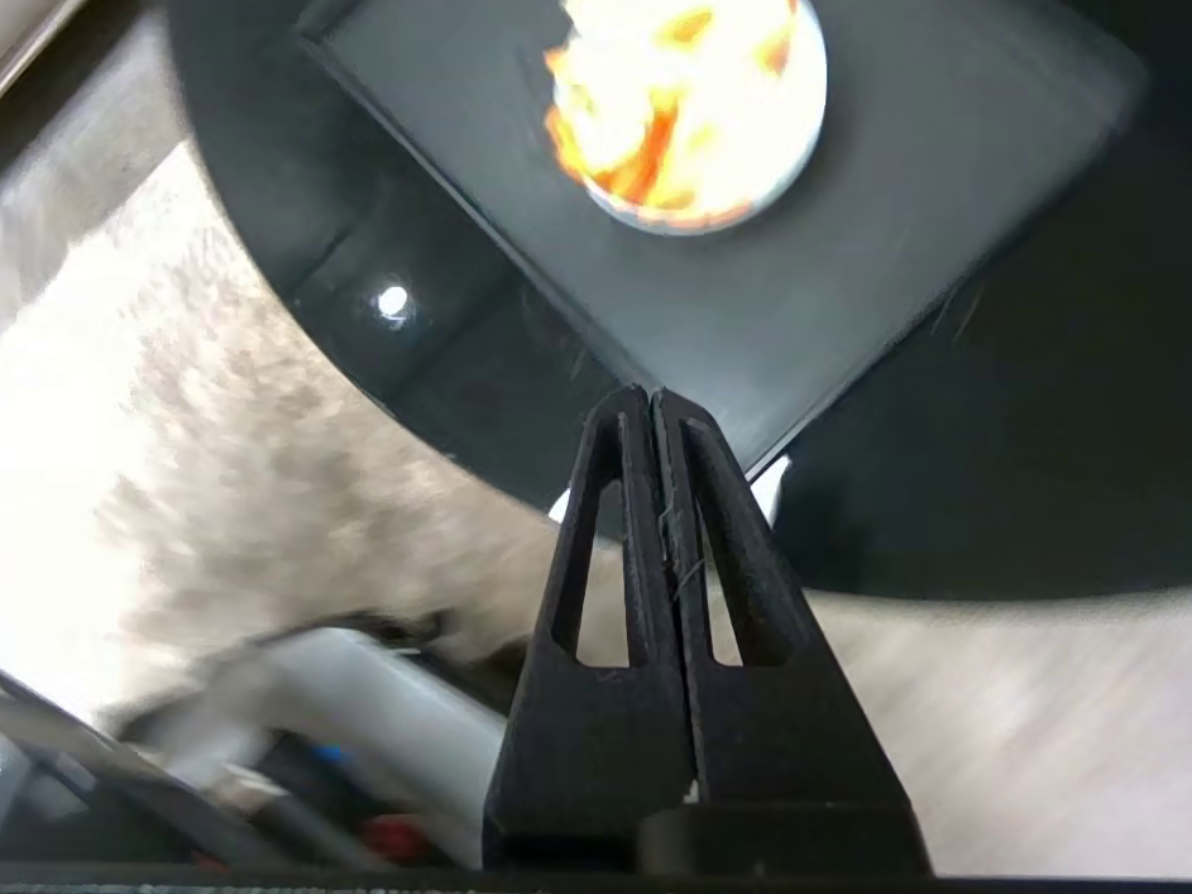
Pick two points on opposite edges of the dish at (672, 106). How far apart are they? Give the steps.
Real span ≈ 12.1 cm
Endpoints: (553, 106), (822, 106)
Span in the image = 822 - 553 = 269 px
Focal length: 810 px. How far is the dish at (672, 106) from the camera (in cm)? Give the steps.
Depth = focal length * real span / span in the image = 810 * 12.1 / 269 = 36.4 cm
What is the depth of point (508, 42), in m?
0.441
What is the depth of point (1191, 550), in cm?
34.1
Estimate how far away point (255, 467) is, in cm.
96.6
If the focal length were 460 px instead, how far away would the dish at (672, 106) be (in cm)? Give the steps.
Depth = focal length * real span / span in the image = 460 * 12.1 / 269 = 20.7 cm
